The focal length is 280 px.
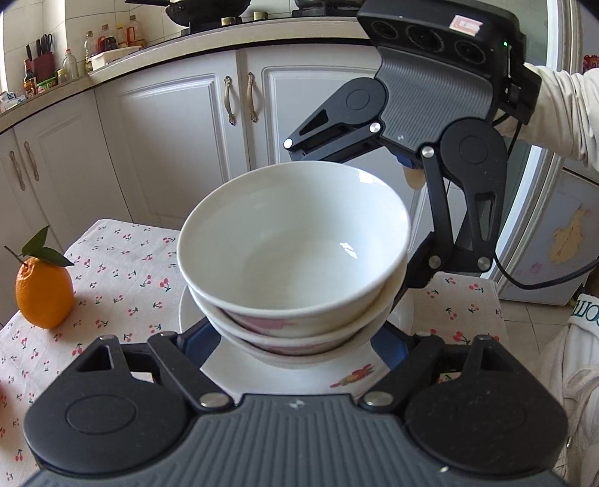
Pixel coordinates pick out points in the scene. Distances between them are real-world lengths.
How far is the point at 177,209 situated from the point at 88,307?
0.818 metres

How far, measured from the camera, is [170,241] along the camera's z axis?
13.67 inches

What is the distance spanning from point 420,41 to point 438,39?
1.4 centimetres

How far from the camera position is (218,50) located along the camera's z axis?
57.5 centimetres

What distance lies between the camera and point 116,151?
88.9cm

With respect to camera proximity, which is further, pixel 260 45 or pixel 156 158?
pixel 156 158

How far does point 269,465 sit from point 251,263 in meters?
0.120

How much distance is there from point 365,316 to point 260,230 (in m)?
0.086

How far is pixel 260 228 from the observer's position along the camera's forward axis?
162 mm

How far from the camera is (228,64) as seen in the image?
0.598m

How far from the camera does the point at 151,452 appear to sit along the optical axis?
0.126 feet

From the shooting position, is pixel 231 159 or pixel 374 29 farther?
pixel 231 159

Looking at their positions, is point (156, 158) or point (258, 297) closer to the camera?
point (258, 297)

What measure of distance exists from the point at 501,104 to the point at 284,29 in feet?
1.860

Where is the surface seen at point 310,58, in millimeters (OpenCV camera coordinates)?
(34, -472, 563)

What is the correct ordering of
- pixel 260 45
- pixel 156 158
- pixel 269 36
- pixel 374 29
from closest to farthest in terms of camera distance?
pixel 374 29
pixel 269 36
pixel 260 45
pixel 156 158

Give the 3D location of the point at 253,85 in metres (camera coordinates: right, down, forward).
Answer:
(-0.115, -0.442, 0.643)

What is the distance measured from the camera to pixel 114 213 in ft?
3.309

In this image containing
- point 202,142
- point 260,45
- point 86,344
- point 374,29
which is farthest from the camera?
point 202,142

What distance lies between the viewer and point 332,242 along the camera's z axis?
16.2cm

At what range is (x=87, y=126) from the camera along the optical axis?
2.449 feet

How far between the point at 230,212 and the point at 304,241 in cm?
4.7

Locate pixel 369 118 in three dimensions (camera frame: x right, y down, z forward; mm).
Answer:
(47, -87, 163)
